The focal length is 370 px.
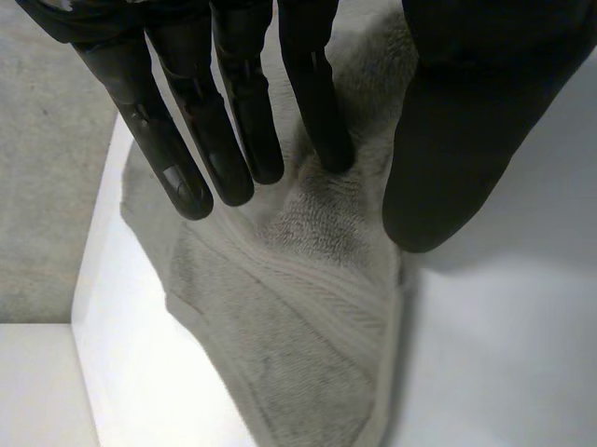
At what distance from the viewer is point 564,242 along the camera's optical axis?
0.347 ft

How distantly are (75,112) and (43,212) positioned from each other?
17.7 centimetres

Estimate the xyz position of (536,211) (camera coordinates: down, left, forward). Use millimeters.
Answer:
(-5, -73, 111)

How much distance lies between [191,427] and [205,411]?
0.081 feet

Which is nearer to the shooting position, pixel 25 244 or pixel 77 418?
pixel 77 418

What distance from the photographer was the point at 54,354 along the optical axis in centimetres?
56.0

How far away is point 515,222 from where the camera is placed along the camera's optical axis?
0.377 feet

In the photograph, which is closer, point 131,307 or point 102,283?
point 131,307

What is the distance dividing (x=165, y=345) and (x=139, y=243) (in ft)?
0.436

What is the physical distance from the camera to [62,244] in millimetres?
636

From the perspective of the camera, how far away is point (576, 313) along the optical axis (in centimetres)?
10.2

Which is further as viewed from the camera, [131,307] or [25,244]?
[25,244]

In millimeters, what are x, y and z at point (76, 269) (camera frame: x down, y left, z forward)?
(78, 404, 661)

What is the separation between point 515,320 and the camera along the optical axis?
0.112 m

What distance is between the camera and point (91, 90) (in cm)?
60.5

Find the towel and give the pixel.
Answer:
(308, 308)

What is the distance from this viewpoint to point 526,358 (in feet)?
0.357

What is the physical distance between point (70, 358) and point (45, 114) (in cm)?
38.6
